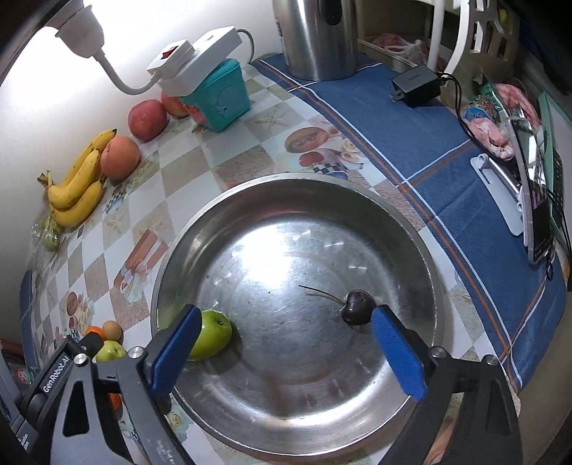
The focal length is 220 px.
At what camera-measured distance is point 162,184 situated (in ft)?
0.83

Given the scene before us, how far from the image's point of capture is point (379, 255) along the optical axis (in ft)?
0.57

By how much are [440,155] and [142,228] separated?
0.38 m

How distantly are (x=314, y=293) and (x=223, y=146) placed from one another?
0.21 m

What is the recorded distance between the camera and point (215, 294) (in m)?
0.19

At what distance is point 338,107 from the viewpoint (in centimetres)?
24.8

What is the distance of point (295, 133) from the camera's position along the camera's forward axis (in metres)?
0.24

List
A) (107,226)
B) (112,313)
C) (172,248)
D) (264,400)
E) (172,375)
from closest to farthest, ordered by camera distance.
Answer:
(172,375), (264,400), (172,248), (112,313), (107,226)

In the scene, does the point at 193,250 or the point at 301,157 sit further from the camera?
the point at 301,157

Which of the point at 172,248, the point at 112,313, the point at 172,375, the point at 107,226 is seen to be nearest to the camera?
the point at 172,375

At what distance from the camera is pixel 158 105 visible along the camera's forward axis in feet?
0.89

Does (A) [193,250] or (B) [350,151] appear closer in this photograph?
(A) [193,250]

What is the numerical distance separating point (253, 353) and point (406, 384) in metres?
0.14

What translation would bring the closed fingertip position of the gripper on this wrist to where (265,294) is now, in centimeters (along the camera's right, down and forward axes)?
(-1.8, 0.5, 5.7)

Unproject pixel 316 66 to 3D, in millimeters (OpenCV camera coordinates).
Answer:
(50, -282, 257)

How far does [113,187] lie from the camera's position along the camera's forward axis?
28.5 centimetres

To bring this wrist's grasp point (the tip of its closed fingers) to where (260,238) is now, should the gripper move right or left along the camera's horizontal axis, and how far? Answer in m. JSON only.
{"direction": "left", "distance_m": 0.023}

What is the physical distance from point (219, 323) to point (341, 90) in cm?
34.0

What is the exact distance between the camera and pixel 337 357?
158 mm

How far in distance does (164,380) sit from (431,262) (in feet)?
0.58

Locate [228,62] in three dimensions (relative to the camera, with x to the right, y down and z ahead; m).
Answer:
(-0.070, -0.230, 0.195)

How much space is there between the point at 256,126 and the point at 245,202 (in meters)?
0.14

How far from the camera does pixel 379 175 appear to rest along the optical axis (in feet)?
0.67

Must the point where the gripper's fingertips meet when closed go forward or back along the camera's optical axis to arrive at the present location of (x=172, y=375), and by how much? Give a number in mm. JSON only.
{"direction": "back", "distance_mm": 59}

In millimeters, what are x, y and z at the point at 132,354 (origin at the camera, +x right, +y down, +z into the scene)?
(-60, 43, 63)

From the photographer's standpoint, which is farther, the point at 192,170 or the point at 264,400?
the point at 192,170

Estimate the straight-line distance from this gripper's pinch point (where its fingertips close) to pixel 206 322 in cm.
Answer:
7.0
